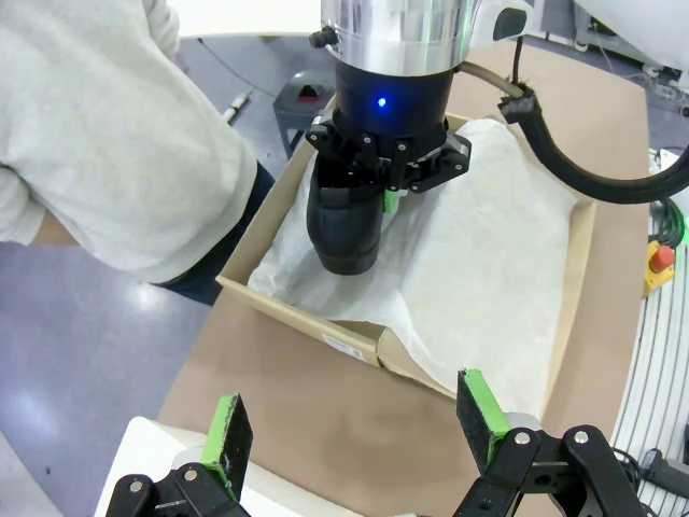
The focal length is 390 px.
### Looking at this photo, is the surface at (140, 154) or the surface at (60, 395) farther from where the picture was taken? Return JSON.
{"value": "surface at (60, 395)"}

### From where this photo was taken, how far away is the surface at (328, 204) in millimetres? Return JSON.
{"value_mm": 316}

### Which of these two is further from the camera: the surface at (415, 125), the surface at (331, 455)? Return JSON.
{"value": "surface at (331, 455)"}

### From this vantage point, how far off is the surface at (422, 346) in millimetres? Return JSON.
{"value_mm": 393}

### How far does the surface at (131, 58) lie from the point of view of this shot in millimetres? Return JSON.
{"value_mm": 433}

